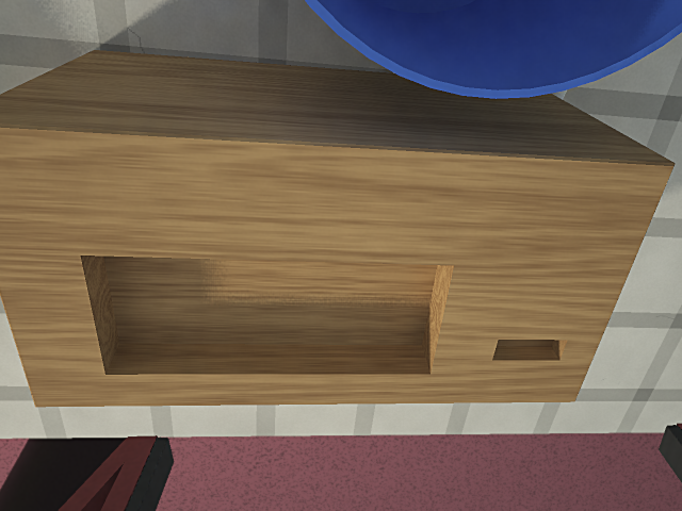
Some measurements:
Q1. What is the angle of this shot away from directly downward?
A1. ~31°.

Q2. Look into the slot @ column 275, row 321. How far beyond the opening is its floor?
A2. ~0.011 m.

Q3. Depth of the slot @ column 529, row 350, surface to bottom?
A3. ~0.005 m.

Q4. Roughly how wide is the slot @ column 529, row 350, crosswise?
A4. ~0.007 m.

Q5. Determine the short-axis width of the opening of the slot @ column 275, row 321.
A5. ~0.031 m.

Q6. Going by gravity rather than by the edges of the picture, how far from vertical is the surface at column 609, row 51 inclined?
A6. ~3°.

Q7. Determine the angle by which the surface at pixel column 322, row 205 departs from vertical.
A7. ~90°.

